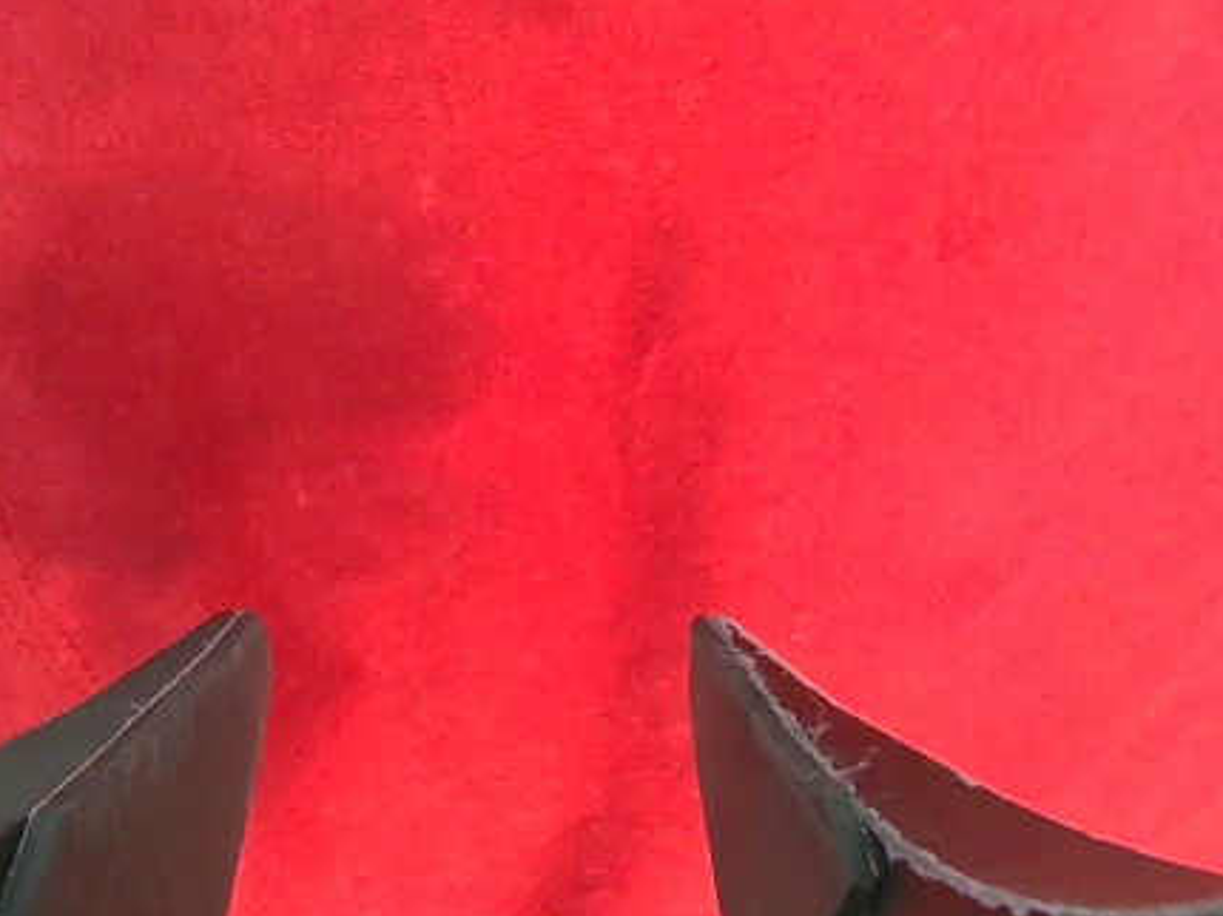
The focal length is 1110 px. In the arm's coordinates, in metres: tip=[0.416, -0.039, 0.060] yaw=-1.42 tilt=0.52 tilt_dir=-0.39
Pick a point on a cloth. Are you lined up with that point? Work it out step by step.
Cloth: pixel (482, 223)
Spot straight below the gripper: (409, 499)
Error right in the image ≈ 0.012 m
Error up in the image ≈ 0.047 m
Image right, in the arm's axes = (cos(yaw), sin(yaw)) = (cos(-1.42), sin(-1.42)) = (0.150, -0.989)
Image up, in the arm's axes = (-sin(yaw), cos(yaw)) = (0.989, 0.150)
Move = error right * image right + error up * image up = 0.012 * (0.150, -0.989) + 0.047 * (0.989, 0.150) = (0.048, -0.005) m
Target = tip + move = (0.416, -0.039) + (0.048, -0.005) = (0.464, -0.044) m
Length of the move = sqrt(0.048^2 + (-0.005)^2) = 0.048 m
Lined up (within 0.02 m)? 0.048 >= 0.02, so no
